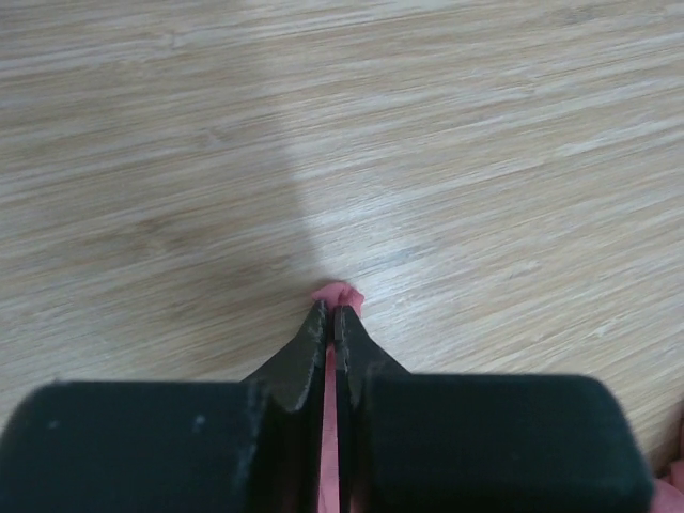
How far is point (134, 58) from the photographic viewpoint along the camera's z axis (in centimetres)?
11.8

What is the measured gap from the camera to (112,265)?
127mm

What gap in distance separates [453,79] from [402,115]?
0.02 meters

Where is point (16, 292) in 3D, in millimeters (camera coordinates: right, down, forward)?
(-95, 10, 120)

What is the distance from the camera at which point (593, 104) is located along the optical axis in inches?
6.77

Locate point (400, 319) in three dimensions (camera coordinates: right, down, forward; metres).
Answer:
(0.022, 0.023, 0.163)

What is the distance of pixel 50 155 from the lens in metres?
0.12

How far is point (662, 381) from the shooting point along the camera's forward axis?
22.4 centimetres

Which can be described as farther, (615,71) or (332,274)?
(615,71)

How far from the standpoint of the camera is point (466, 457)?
3.0cm

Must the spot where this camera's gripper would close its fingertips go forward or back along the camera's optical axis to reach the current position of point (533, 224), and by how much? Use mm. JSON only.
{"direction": "forward", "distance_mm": 25}

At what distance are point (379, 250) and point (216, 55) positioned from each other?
8.3 cm

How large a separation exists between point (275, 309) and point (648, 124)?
0.592 ft

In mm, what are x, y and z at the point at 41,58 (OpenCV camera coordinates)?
(-81, -54, 111)

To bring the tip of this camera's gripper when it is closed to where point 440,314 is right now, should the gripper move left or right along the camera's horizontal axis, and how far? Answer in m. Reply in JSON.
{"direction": "right", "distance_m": 0.043}

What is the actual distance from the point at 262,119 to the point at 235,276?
52 mm

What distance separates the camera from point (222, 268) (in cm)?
13.8

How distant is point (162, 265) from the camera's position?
13.2 centimetres

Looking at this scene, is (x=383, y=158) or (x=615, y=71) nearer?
(x=383, y=158)

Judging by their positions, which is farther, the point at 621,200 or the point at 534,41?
the point at 621,200

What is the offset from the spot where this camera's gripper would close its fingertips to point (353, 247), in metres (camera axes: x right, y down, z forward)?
(0.007, -0.022, 0.002)

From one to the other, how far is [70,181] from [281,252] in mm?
65

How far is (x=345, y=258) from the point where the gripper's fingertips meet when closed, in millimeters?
19

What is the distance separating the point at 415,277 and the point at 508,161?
0.06 meters

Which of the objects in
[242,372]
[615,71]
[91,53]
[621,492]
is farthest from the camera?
[615,71]

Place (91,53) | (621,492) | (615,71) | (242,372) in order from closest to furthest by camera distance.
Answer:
(621,492), (91,53), (242,372), (615,71)

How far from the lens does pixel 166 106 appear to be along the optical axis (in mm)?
123
